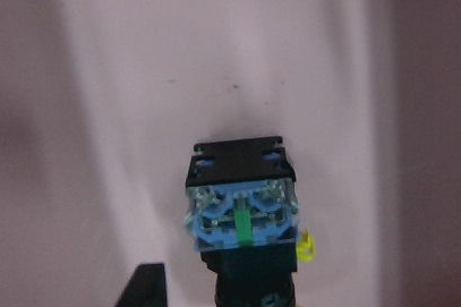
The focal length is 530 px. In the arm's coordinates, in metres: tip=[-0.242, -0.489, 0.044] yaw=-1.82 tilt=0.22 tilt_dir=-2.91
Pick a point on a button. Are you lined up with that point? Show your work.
Button: at (244, 252)
Spot straight below the gripper: (302, 203)
Offset right in the image ~ -0.023 m
Offset up in the image ~ 0.001 m
Image right, in the arm's axes = (cos(yaw), sin(yaw)) = (cos(-1.82), sin(-1.82)) = (-0.247, -0.969)
Image up, in the arm's axes = (-sin(yaw), cos(yaw)) = (0.969, -0.247)
Move = offset right * image right + offset up * image up = -0.023 * (-0.247, -0.969) + 0.001 * (0.969, -0.247) = (0.007, 0.022) m
New position = tip + move = (-0.242, -0.489) + (0.007, 0.022) = (-0.235, -0.467) m
Length of the move = sqrt(0.007**2 + 0.022**2) = 0.023 m
Lined up (within 0.02 m)? 0.023 >= 0.02, so no
